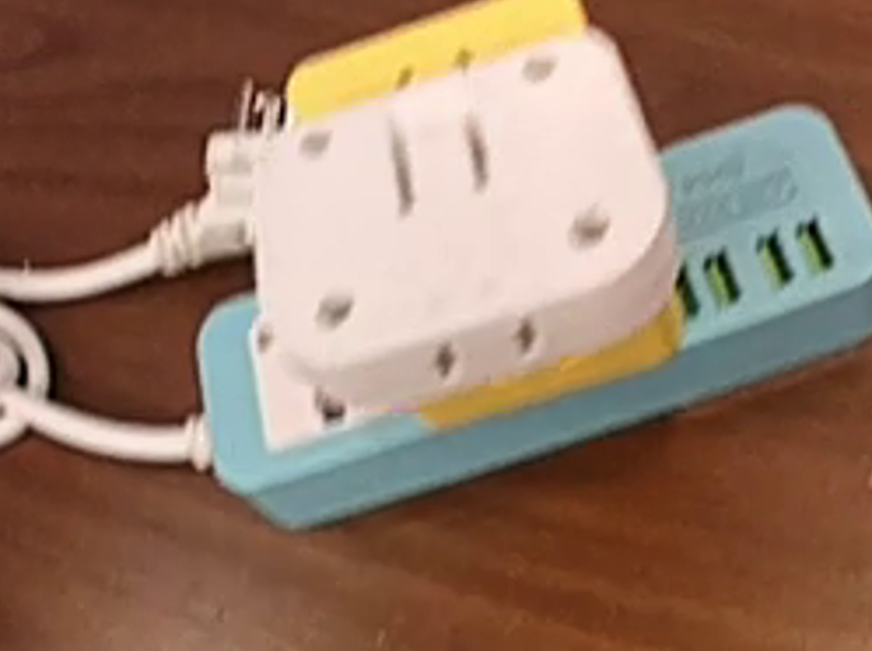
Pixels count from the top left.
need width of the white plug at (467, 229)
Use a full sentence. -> The white plug at (467, 229) is approximately 6.5 centimeters in width.
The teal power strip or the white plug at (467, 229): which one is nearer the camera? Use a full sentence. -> Of the white plug at (467, 229) and the teal power strip, the one nearer the lens is the white plug.
